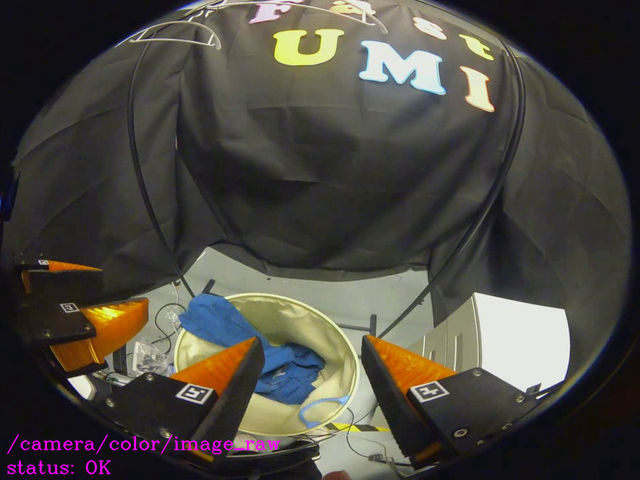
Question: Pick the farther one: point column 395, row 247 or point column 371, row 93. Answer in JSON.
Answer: {"estimate": "point column 395, row 247"}

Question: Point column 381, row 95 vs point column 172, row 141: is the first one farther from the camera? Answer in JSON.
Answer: {"estimate": false}

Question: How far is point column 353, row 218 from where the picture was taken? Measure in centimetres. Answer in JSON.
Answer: {"estimate_cm": 90.0}

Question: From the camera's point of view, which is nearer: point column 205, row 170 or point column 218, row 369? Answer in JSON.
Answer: {"estimate": "point column 218, row 369"}

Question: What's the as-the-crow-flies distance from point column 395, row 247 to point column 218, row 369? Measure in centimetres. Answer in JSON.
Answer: {"estimate_cm": 103.5}

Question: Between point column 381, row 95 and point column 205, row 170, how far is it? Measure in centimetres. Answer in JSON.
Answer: {"estimate_cm": 81.1}

